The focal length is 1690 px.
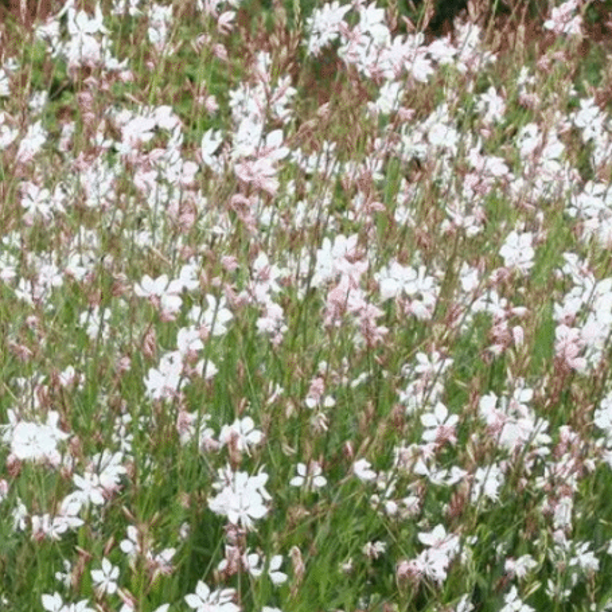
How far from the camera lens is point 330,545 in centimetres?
263

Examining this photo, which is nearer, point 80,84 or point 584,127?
point 80,84

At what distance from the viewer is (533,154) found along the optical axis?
350cm

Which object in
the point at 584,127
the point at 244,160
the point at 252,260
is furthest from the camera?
the point at 584,127

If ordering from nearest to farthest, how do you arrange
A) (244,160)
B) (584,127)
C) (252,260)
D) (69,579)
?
(69,579) → (244,160) → (252,260) → (584,127)

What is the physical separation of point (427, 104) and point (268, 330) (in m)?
1.15

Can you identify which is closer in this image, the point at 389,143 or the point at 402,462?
the point at 402,462

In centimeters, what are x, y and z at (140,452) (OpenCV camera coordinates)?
(-26, 23, 269)

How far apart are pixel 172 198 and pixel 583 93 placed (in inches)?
152

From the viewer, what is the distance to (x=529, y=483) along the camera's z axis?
292cm

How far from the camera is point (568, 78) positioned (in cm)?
387

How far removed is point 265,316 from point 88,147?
60cm

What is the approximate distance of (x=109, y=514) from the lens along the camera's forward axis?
2564mm

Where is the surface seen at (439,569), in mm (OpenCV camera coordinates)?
(187, 369, 2351)

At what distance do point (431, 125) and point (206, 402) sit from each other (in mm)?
994

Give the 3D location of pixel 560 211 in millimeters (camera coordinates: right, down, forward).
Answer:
(570, -211, 3802)

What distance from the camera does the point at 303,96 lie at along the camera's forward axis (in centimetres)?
476

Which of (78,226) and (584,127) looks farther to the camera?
(584,127)

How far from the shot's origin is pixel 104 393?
2.87 metres

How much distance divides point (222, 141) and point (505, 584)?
43.2 inches

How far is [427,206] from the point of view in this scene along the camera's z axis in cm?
328

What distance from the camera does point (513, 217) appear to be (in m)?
3.74

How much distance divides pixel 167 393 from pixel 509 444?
608 mm
